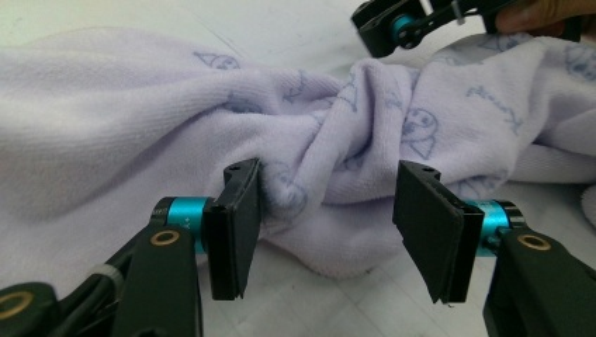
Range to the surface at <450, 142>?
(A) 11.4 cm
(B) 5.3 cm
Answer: (A) 11.4 cm
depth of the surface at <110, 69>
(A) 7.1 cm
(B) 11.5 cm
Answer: (B) 11.5 cm
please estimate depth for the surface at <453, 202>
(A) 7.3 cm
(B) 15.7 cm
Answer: (A) 7.3 cm
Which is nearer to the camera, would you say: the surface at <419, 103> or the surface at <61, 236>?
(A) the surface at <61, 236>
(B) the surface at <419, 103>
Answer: (A) the surface at <61, 236>
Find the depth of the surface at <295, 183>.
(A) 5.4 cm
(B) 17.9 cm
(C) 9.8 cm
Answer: (C) 9.8 cm
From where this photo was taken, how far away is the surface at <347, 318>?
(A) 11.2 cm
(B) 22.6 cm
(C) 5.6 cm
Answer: (A) 11.2 cm
